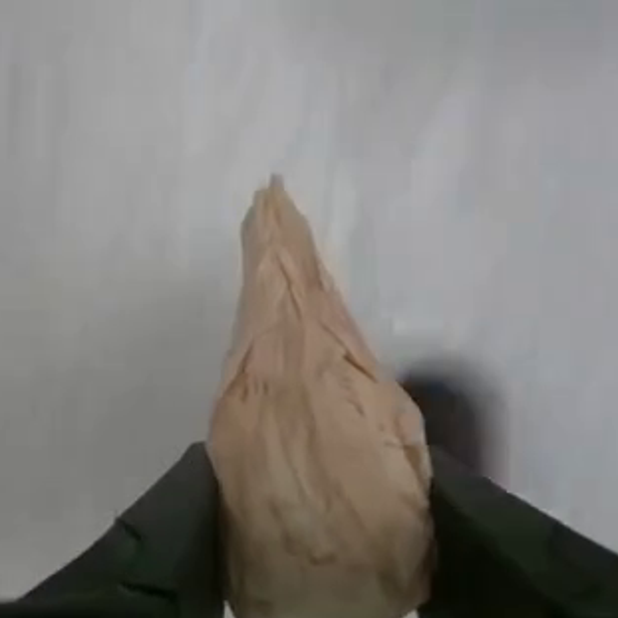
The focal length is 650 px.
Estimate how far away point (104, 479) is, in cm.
15.0
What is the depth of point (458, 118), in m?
0.157
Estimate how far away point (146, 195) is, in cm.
14.9
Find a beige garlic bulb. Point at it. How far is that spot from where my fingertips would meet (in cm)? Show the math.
Where the fingertips would meet: pixel (317, 471), depth: about 10.9 cm
Beige garlic bulb: pixel (310, 430), depth: about 8.6 cm
Forward = object depth - fingertip depth = 8.6 - 10.9 = -2.3 cm
Right of the fingertips: about -0.3 cm
Down from the fingertips: about -0.9 cm
Straight-line distance = sqrt(forward^2 + right^2 + down^2) = sqrt((-2.3)^2 + (-0.3)^2 + (-0.9)^2) = 2.5 cm
